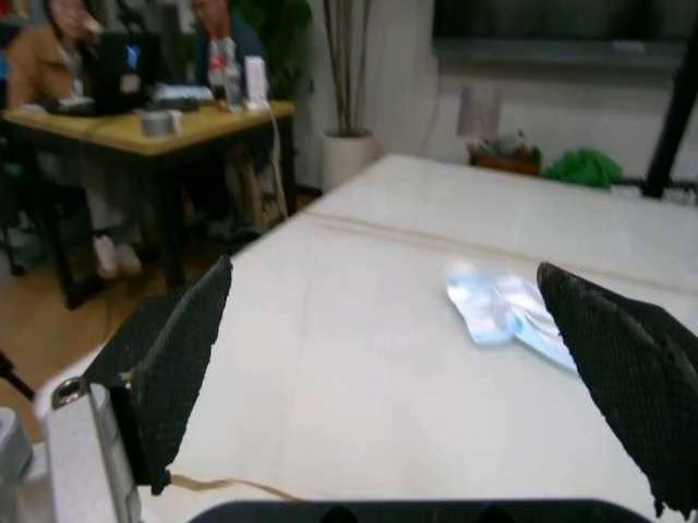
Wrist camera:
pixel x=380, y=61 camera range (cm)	238
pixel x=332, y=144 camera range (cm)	226
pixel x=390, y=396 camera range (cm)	30
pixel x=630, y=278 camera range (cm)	44
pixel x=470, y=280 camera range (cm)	43
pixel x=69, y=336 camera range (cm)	161
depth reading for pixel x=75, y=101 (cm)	156
